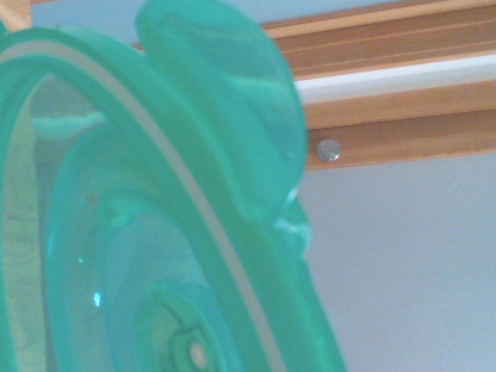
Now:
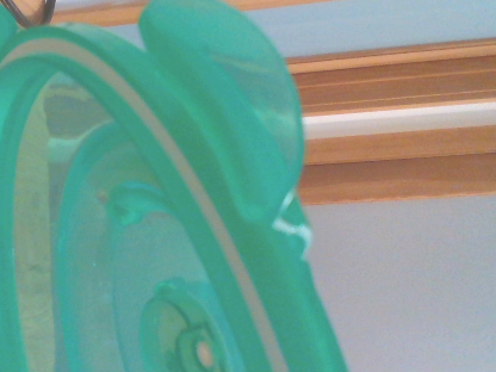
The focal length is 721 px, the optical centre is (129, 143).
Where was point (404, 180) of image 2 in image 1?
[477, 138]
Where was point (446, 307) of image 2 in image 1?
out of view
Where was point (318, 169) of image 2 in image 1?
[385, 129]
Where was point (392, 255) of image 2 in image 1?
[464, 216]
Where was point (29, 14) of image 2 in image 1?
out of view
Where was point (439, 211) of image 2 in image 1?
out of view
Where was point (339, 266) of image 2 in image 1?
[407, 228]
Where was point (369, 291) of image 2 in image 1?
[438, 253]
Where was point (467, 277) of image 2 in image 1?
out of view
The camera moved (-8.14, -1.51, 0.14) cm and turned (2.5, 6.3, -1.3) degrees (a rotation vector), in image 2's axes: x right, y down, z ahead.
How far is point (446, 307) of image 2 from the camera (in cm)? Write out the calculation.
Same point in image 1: out of view, so can't triangulate
Depth by eye: about 265.1 cm
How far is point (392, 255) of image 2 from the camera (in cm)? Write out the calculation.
Same point in image 1: (464, 216)
Lens distortion: small
With the camera's turn undone = (464, 216) rotated by (-2.5, -6.3, 1.3) degrees = (371, 251)
Shift in x = 371 - 392 = -21 px
Pixels from centre = 371 - 129 = 242 px
Depth = (focal length * move right - pixels from centre * move ahead) / shift = (721 * (-8.14) - 242 * 0.14) / (-21) = (-5868.94 - 33.88) / (-21) = -5902.82 / (-21) = 281.1 cm
